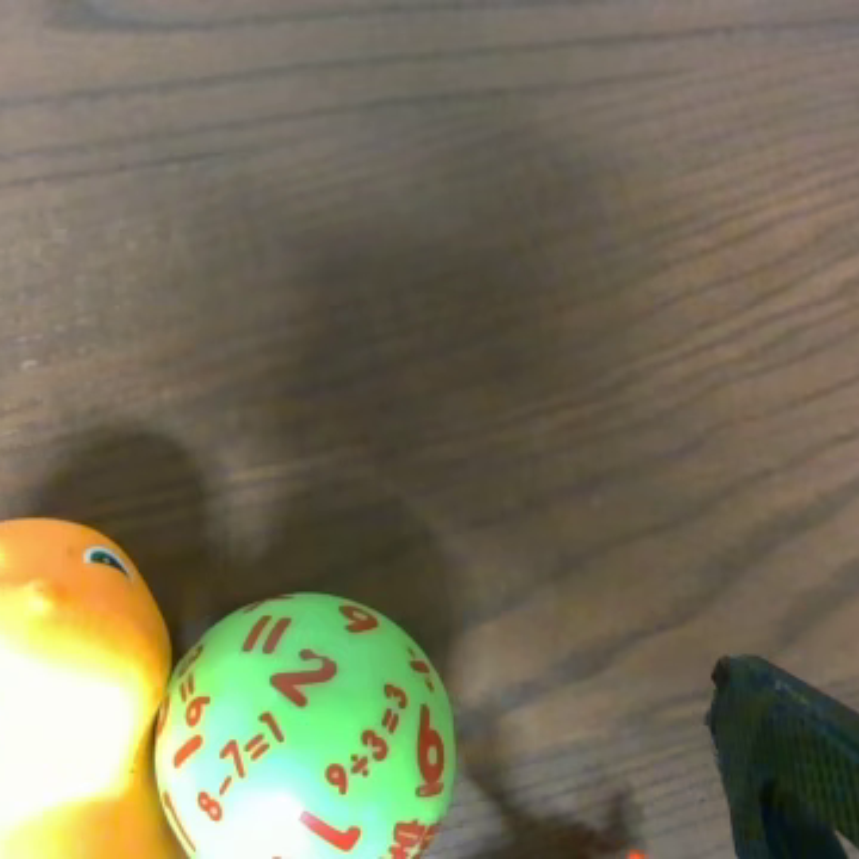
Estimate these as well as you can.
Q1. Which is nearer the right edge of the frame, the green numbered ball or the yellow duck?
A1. The green numbered ball.

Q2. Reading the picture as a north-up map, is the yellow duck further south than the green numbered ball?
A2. No.

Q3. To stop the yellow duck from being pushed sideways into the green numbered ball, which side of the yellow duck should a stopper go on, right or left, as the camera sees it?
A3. Right.

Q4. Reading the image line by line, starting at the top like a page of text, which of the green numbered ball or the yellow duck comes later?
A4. The green numbered ball.

